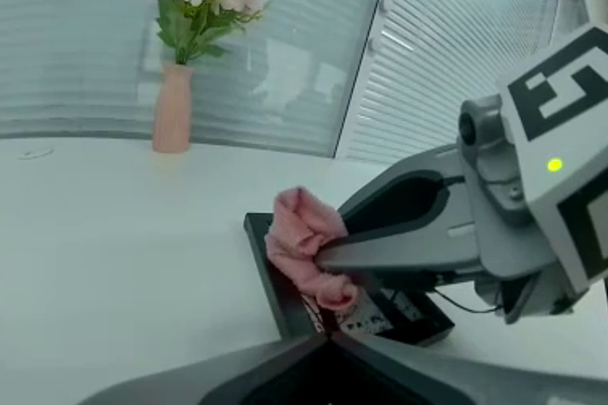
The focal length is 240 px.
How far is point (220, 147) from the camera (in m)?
0.412
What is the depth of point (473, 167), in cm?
11.4
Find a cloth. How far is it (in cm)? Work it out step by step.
Location: (307, 239)
Endpoints: (287, 277), (343, 224)
Span in the image = √((343 − 287)² + (277 − 224)²) = 77 px
Physical span ≈ 5.0 cm
Distance from the camera = focal length × physical span ÷ span in the image = 240 × 5.0 ÷ 77 = 15.6 cm
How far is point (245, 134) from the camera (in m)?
0.466
